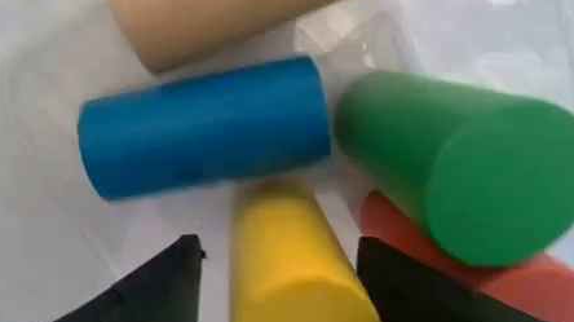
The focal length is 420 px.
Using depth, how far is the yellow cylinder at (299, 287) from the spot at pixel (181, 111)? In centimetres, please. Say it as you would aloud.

Five centimetres

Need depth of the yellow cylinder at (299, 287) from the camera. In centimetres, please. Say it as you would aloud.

Seven centimetres

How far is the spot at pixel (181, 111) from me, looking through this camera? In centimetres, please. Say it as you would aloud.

Ten centimetres

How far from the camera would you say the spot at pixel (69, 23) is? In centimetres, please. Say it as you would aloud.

Twelve centimetres

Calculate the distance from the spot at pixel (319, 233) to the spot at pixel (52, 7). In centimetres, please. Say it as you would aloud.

Ten centimetres

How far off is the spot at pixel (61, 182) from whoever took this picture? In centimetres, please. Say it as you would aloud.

Fourteen centimetres

